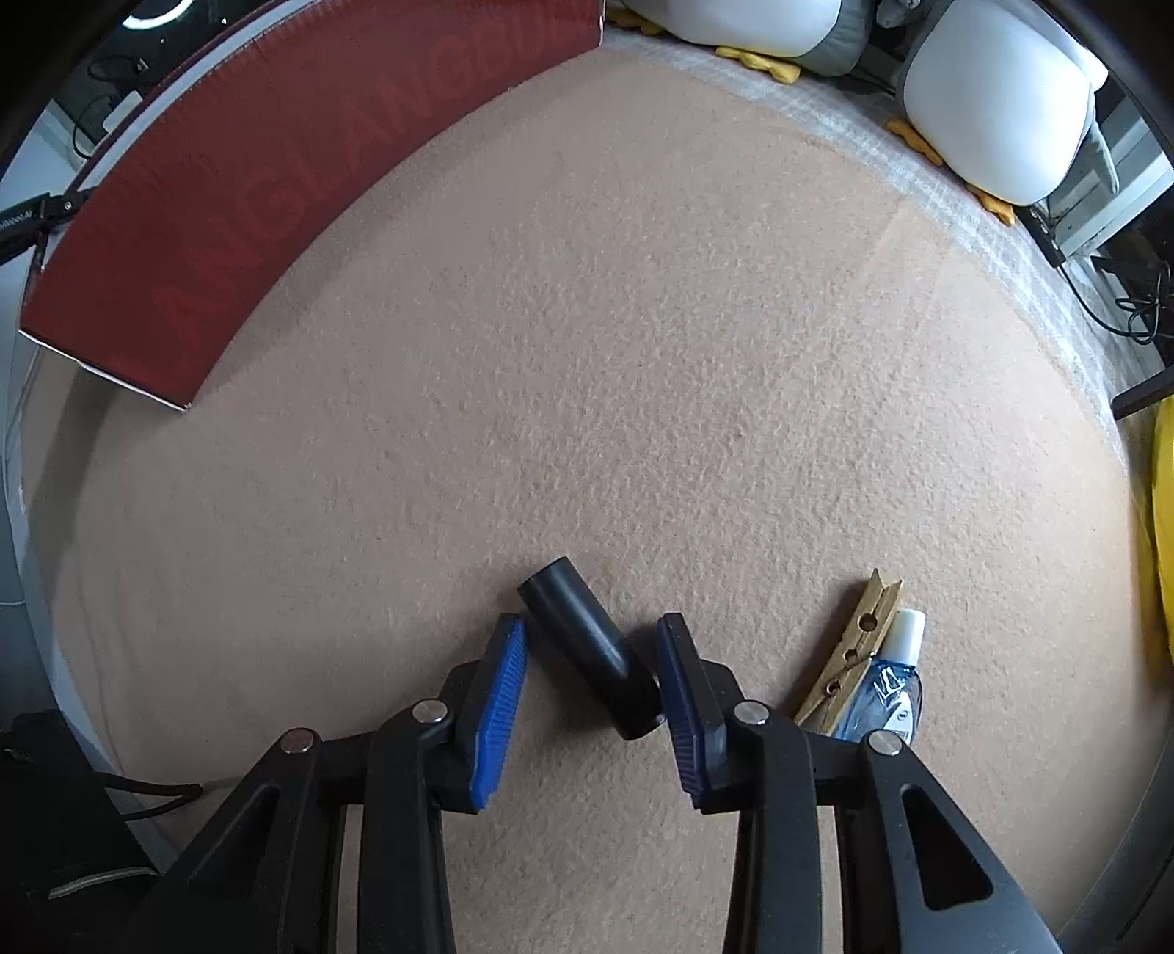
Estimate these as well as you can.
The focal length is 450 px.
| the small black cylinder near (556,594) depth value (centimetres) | 11 |
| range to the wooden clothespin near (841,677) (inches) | 4 |
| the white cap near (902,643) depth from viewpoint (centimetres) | 11 |
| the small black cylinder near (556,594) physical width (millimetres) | 15 |
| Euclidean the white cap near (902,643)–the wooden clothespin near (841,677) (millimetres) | 24 |
